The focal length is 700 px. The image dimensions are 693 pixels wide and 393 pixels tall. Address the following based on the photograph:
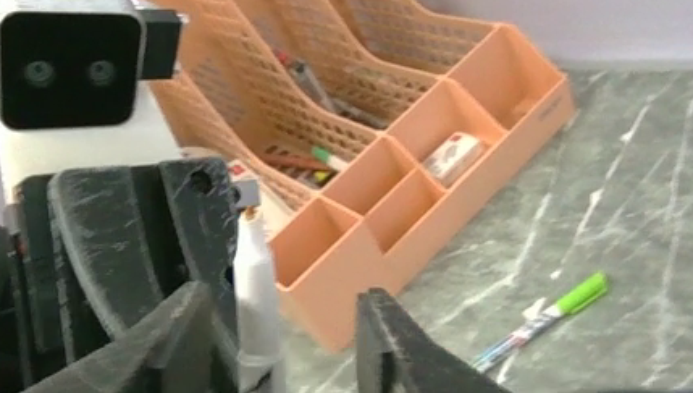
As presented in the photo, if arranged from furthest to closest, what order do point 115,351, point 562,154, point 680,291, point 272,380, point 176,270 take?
point 562,154 → point 680,291 → point 176,270 → point 272,380 → point 115,351

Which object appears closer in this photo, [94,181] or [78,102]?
[94,181]

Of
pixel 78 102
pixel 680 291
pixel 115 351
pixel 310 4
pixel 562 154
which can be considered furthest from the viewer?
pixel 310 4

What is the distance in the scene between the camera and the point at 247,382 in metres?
0.167

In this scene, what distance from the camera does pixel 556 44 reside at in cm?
75.3

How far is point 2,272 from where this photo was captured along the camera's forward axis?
25.1cm

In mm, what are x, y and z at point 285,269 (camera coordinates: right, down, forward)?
(-53, 62, 595)

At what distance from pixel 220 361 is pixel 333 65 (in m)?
0.634

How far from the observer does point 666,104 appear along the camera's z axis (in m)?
0.631

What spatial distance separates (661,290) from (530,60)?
0.256 m

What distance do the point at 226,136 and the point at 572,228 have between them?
0.332 m

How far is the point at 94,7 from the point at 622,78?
58.3 cm

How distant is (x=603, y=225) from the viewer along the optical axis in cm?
56.2

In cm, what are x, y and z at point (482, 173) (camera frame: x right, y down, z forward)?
(11.7, -1.9, 61.7)

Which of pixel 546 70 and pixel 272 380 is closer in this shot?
pixel 272 380

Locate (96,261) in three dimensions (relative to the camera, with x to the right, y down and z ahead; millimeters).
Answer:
(-67, 17, 183)

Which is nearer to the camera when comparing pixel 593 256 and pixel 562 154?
pixel 593 256

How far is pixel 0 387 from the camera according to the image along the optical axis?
253 millimetres

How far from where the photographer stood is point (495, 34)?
2.155ft

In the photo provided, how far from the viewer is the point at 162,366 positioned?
100 mm

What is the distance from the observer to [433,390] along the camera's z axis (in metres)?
0.087

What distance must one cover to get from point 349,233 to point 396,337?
1.433ft
